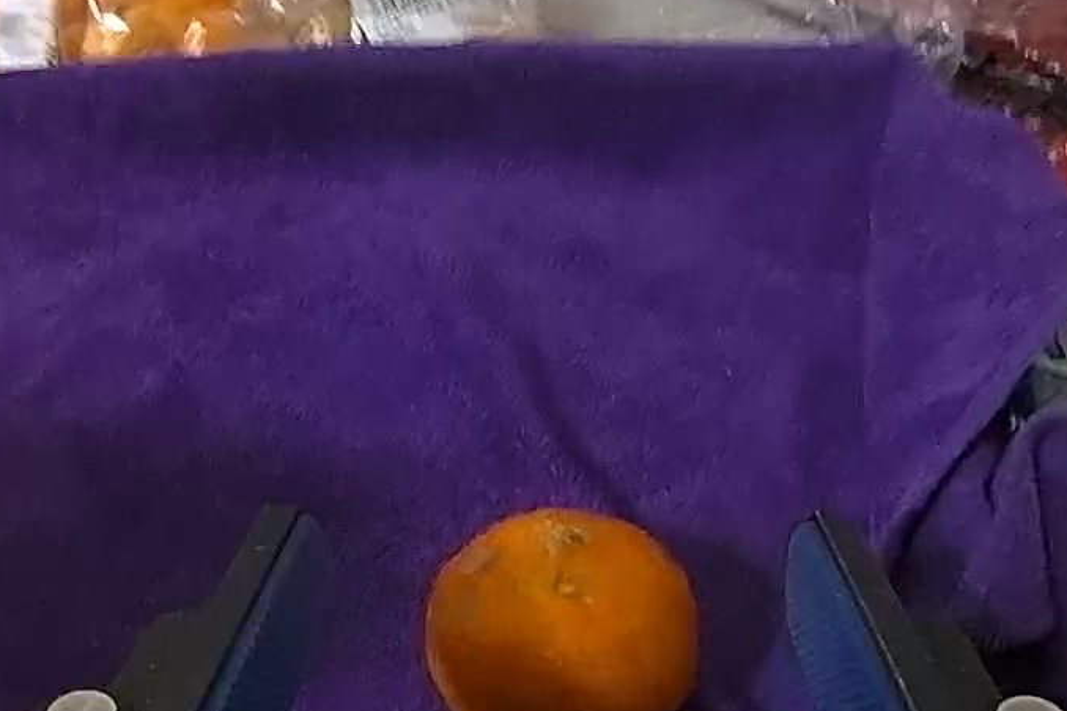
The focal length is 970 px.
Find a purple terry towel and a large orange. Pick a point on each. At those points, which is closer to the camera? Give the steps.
Purple terry towel: pixel (60, 323), depth: about 22.8 cm
Large orange: pixel (557, 628), depth: about 13.3 cm
Compare the depths: 13.3 < 22.8
Closer to the camera: large orange
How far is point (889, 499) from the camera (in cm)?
16.2
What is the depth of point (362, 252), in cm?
24.0
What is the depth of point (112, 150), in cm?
26.4
